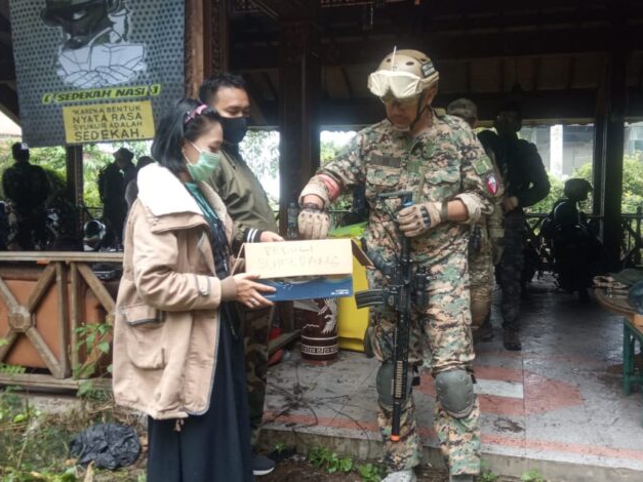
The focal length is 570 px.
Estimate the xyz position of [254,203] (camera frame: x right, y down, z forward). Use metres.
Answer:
(-0.34, -0.19, 2.88)

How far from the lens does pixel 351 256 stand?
7.50 ft

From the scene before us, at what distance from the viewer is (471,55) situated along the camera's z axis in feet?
21.7

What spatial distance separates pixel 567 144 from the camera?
25.3 metres

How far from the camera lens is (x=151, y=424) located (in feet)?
6.92

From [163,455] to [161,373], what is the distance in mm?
315

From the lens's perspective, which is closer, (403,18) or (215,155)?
(215,155)

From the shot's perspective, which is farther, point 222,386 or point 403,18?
point 403,18

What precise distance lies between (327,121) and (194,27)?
18.8 ft

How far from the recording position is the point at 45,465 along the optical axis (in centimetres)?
302

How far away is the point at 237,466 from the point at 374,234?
1292mm

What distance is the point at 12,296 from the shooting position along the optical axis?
3841 mm

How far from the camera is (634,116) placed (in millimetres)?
7955

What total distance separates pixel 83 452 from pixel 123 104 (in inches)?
78.2

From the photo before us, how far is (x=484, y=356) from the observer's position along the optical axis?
179 inches

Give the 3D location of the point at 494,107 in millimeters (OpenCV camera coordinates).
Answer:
(2566, -1980, 8289)

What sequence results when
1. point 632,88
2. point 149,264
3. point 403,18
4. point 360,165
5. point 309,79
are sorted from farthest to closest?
point 632,88, point 403,18, point 309,79, point 360,165, point 149,264

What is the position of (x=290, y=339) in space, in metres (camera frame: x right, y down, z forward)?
(-0.25, 0.82, 4.72)

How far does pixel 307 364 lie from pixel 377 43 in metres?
4.21

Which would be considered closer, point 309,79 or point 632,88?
point 309,79

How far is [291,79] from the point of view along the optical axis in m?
5.15

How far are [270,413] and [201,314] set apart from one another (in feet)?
5.29

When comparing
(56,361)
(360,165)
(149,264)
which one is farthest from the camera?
(56,361)
